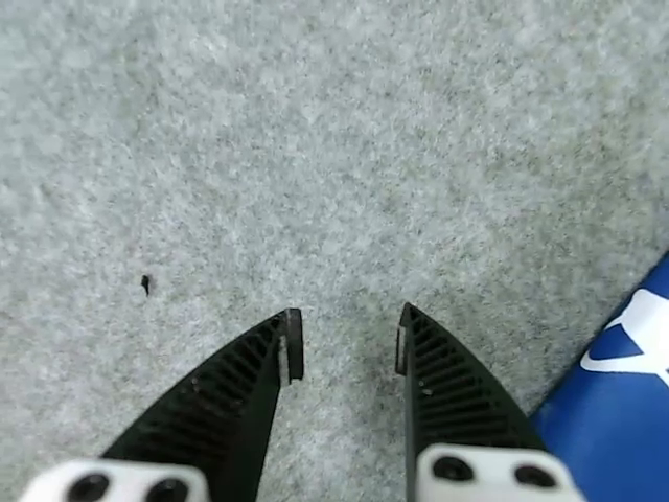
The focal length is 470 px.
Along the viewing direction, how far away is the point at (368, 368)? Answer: Relative to the camera, the point at (368, 368) sits at a depth of 0.162 meters.
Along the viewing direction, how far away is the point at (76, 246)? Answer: Relative to the camera, the point at (76, 246) sits at a depth of 0.160 meters.
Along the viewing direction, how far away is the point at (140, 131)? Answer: Relative to the camera, the point at (140, 131) sits at a depth of 0.160 meters.
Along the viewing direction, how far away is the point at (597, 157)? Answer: Relative to the camera, the point at (597, 157) sits at a depth of 0.161 meters.
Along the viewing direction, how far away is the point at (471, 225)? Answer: Relative to the camera, the point at (471, 225) sits at a depth of 0.163 meters.
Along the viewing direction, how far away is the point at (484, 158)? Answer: Relative to the camera, the point at (484, 158) sits at a depth of 0.163 meters.
